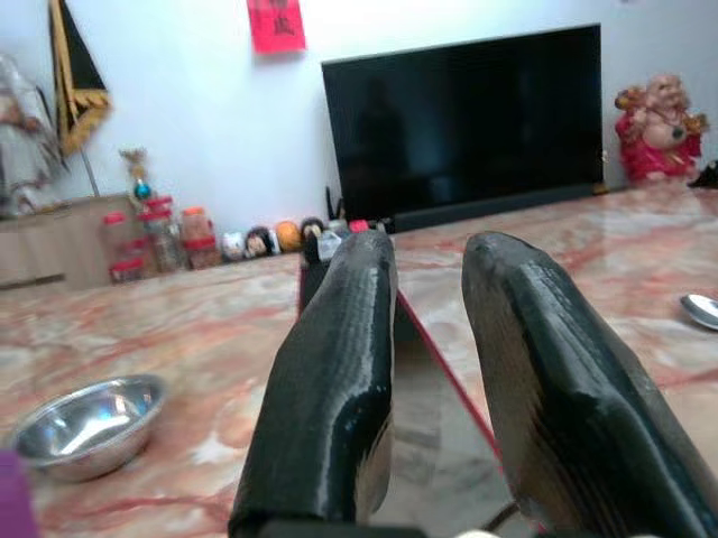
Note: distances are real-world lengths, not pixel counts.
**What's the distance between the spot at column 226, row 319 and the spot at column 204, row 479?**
35.9 cm

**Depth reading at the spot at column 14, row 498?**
24.9 cm

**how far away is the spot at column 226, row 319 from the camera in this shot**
67.9 cm

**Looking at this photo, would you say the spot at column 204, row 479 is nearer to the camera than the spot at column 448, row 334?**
yes

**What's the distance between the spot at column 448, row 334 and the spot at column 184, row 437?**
28.5 cm

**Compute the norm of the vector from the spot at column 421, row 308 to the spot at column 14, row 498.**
44.3 cm

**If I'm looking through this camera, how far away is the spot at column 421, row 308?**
59.0 cm

